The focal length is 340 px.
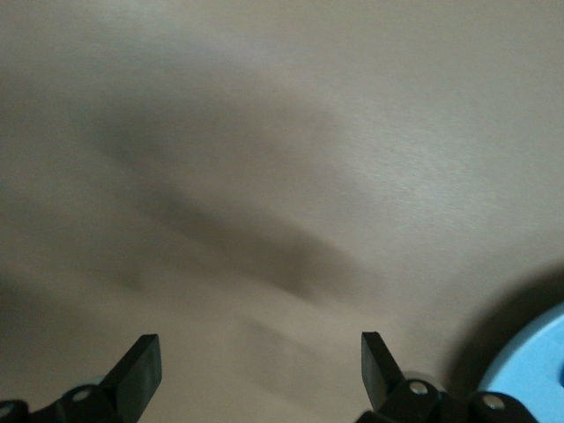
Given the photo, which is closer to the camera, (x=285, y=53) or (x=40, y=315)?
(x=285, y=53)

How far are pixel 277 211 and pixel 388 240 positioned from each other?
65 mm

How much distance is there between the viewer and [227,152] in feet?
0.61

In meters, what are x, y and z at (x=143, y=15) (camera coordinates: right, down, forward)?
(-0.072, -0.102, 0.174)

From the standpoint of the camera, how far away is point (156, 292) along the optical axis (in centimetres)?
20.5

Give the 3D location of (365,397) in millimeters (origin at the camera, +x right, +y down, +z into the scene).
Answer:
(51, 116, 213)

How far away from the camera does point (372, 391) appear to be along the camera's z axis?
130 millimetres

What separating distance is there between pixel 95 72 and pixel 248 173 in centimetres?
9.7

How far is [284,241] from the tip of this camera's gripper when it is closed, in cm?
5.5

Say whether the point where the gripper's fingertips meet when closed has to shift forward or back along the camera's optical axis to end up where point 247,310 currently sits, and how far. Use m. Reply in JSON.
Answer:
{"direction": "forward", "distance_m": 0.041}

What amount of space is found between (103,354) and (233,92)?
0.18m

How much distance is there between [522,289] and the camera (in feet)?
0.64

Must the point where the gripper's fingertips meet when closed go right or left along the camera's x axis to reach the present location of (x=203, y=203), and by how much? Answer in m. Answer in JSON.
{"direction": "left", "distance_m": 0.035}

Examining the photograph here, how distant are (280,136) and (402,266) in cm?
10.1

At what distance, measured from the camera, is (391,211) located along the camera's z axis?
0.19 meters

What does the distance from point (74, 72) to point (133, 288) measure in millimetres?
125

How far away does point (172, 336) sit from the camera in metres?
0.21

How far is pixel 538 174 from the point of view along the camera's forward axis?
181mm

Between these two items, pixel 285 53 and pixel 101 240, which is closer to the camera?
pixel 285 53

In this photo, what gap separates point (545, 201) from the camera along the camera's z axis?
7.23 inches

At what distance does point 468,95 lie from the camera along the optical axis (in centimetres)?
17.5

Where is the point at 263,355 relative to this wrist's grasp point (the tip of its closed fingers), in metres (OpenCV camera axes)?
(-0.002, 0.028, 0.046)

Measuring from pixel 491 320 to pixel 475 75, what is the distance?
0.14m

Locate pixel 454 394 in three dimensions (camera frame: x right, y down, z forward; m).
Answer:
(0.105, 0.112, 0.209)

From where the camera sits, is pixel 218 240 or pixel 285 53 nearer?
pixel 285 53
